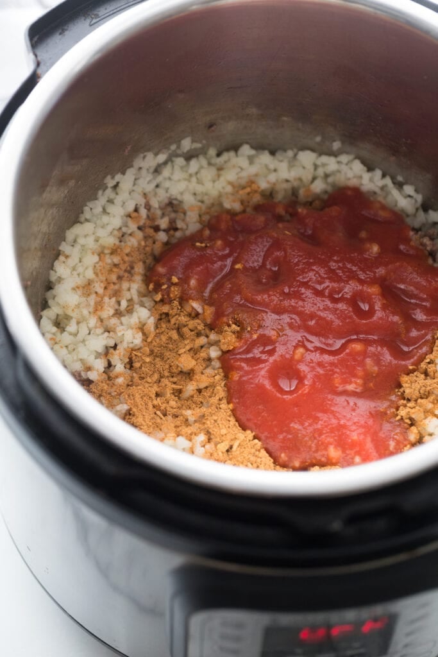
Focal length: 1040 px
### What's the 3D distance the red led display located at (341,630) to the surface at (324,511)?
about 59 mm

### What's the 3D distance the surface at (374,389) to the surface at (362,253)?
about 93 mm

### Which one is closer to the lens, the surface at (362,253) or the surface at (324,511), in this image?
the surface at (324,511)

